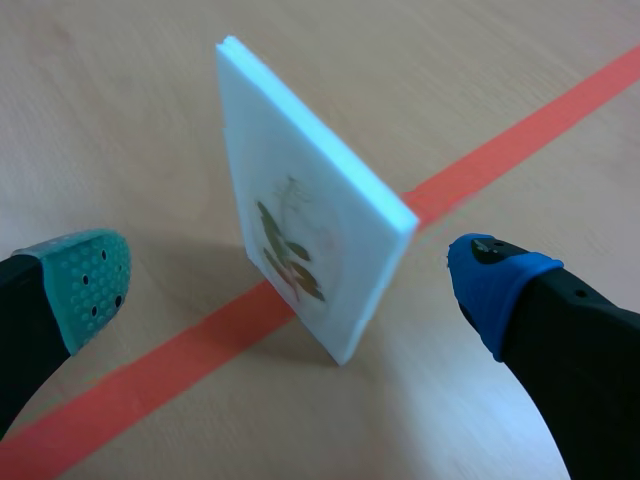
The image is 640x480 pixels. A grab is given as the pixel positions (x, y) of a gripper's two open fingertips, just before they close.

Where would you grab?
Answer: [[193, 135], [425, 286]]

